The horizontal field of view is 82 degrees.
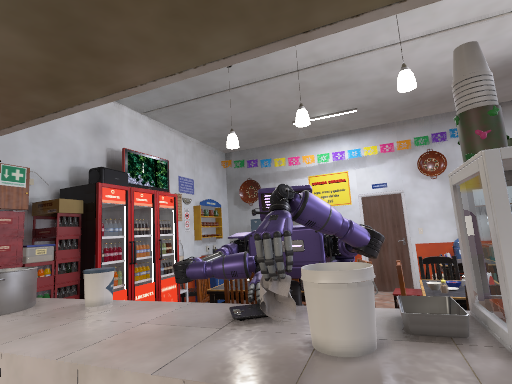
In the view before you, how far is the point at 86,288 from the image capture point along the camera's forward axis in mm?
1451

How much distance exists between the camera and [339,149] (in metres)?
6.638

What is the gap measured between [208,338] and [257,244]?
333 mm

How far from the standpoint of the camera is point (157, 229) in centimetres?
409.5

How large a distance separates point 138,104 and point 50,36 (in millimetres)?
3905

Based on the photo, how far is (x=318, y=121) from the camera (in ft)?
19.458

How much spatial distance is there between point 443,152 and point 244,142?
4189 mm

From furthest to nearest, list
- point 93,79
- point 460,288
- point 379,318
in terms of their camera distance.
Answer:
point 460,288, point 93,79, point 379,318

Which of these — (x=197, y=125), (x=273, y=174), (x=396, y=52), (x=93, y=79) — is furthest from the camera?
(x=273, y=174)

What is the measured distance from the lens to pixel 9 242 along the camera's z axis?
2.662 meters

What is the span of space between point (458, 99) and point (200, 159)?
19.724 feet

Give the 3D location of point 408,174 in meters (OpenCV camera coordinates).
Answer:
(3.149, -0.361, 6.048)

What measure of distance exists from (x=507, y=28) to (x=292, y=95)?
2.699m

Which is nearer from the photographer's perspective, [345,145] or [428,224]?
[428,224]

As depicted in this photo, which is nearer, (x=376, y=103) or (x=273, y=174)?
(x=376, y=103)

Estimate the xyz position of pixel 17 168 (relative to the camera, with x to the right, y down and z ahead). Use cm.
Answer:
(-247.0, -24.3, 303.3)

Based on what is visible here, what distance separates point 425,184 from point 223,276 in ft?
18.607

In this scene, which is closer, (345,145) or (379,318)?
(379,318)

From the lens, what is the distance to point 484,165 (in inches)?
26.52

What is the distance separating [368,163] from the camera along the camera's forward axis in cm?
636.9

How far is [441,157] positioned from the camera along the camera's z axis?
19.048ft

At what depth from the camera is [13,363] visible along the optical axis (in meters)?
0.854

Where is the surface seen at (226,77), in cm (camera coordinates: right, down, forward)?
(-40.8, -158.3, 404.8)
